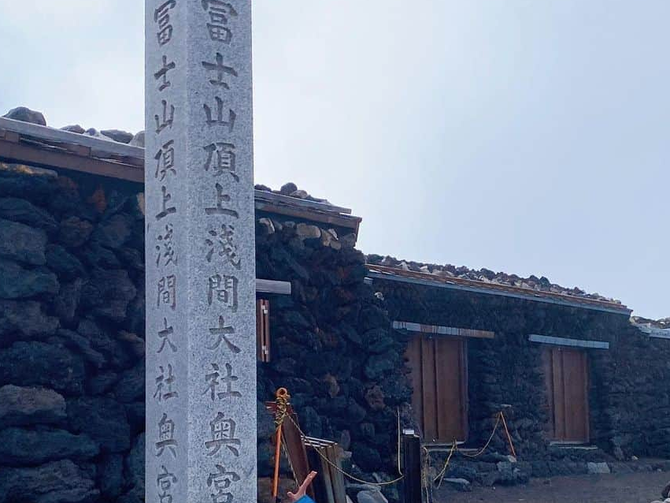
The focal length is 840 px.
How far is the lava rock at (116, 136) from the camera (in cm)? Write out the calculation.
Edges: (100, 131), (133, 137)
True size ≈ 26.5 cm
Apparent size = √((133 − 100)² + (137 − 131)²) = 34 px
Depth = focal length × true size ÷ apparent size = 840 × 26.5 ÷ 34 = 654.7 cm
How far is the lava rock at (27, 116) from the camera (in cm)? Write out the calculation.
Edges: (4, 115), (46, 124)
True size ≈ 30.1 cm
Apparent size = √((46 − 4)² + (124 − 115)²) = 43 px
Depth = focal length × true size ÷ apparent size = 840 × 30.1 ÷ 43 = 588.0 cm
